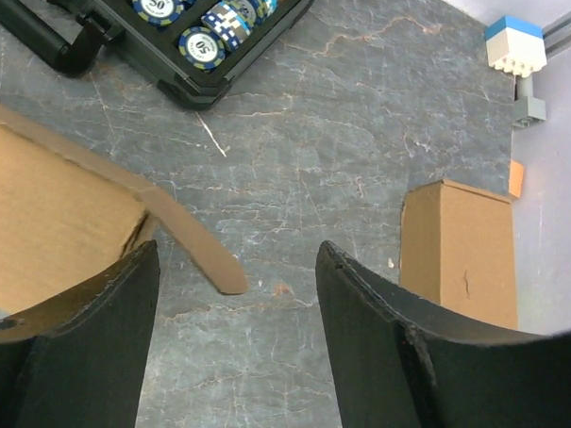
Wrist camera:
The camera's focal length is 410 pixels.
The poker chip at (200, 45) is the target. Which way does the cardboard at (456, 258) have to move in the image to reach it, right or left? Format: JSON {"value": "left"}
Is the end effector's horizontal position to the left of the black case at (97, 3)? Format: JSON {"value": false}
